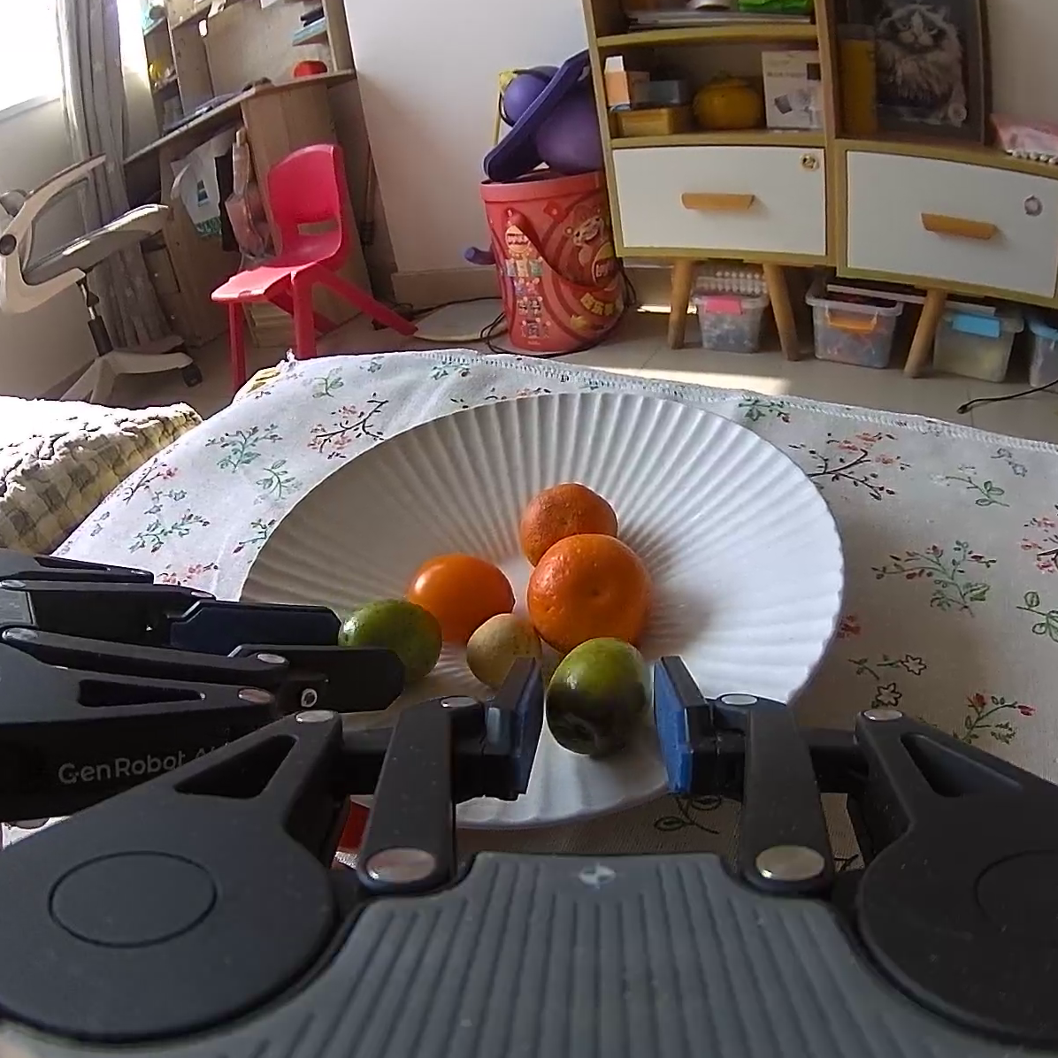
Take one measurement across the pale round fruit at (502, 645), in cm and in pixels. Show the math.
Physical span ≈ 2.4 cm
Opposite edges: (470, 670), (530, 625)
Span in pixels = √((530 − 470)² + (670 − 625)²) = 75 px
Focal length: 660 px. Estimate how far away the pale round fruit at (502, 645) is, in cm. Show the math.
Depth = focal length × physical span ÷ span in pixels = 660 × 2.4 ÷ 75 = 21.1 cm
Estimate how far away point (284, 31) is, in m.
1.31
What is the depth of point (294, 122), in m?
1.28
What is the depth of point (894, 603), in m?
0.23
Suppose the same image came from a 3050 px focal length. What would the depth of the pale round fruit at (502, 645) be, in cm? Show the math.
Depth = focal length × physical span ÷ span in pixels = 3050 × 2.4 ÷ 75 = 97.6 cm
